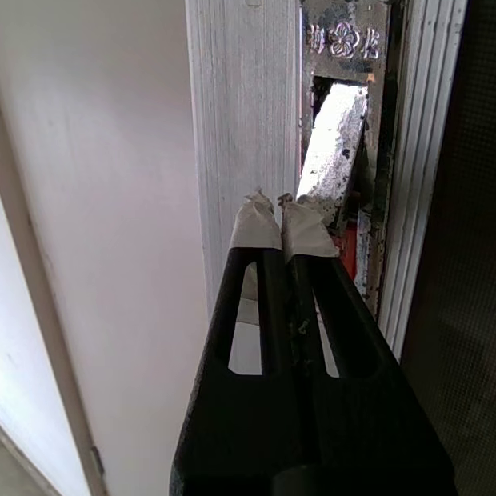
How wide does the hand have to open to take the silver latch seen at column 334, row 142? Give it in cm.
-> 1.2cm
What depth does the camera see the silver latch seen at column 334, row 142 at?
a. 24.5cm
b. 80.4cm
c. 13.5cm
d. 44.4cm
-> c
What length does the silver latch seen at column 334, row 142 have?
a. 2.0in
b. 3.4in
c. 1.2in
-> c
